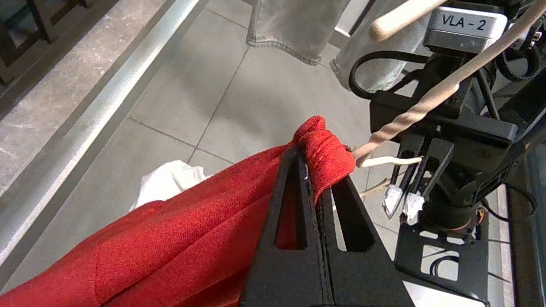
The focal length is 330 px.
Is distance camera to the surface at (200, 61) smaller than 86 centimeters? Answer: no
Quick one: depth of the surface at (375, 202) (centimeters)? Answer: It's 125.7 centimeters away.
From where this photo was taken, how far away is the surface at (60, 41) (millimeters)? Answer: 868 millimeters, roughly.
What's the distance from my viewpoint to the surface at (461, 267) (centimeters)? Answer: That's 55.6 centimeters.
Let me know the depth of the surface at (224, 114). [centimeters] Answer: That's 133.0 centimeters.
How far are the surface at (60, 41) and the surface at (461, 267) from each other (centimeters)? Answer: I'd say 107.3 centimeters.
